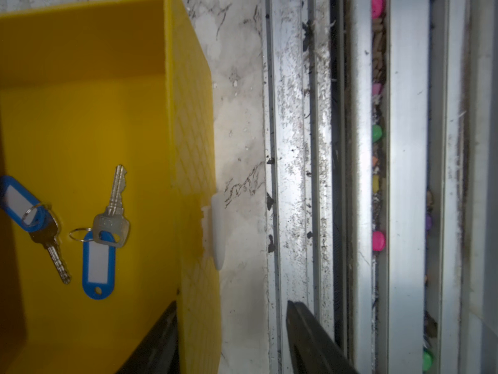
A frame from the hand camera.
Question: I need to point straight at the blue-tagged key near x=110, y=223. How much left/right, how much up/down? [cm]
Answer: 9 cm to the left, then 0 cm up

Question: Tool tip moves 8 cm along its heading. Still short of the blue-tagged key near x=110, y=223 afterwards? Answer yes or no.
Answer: no

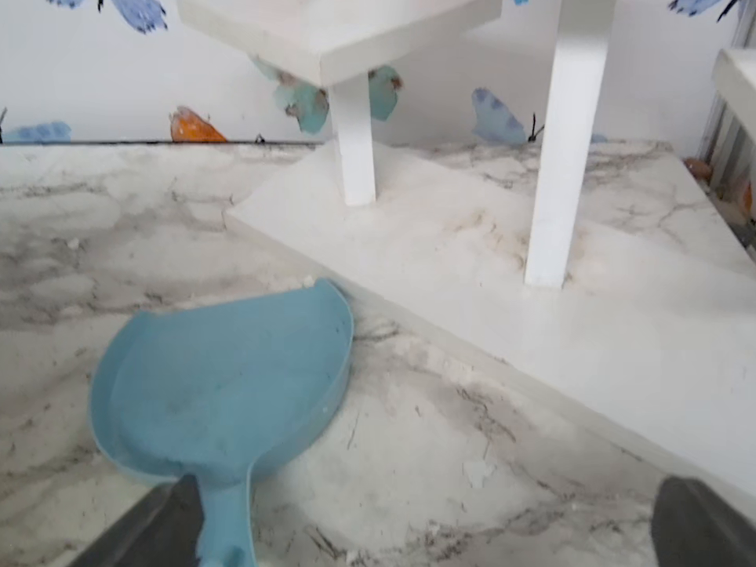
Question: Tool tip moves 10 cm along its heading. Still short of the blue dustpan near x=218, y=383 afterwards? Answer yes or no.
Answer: yes

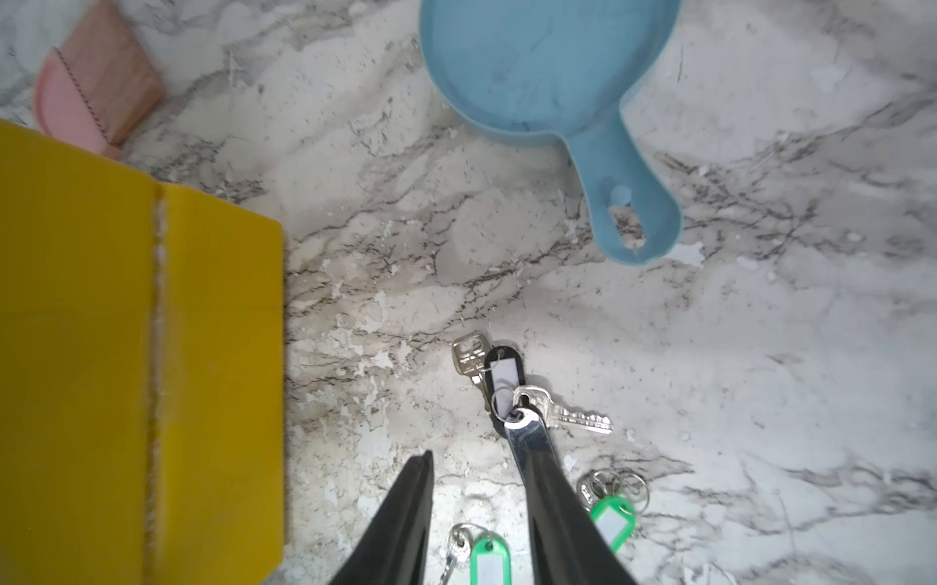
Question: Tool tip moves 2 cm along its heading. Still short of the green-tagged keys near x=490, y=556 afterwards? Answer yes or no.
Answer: yes

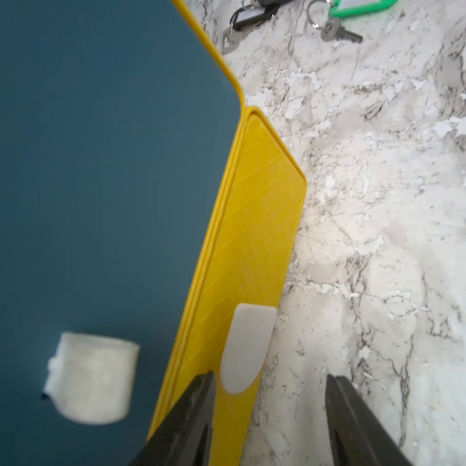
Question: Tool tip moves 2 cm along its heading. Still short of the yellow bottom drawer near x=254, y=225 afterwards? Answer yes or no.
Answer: yes

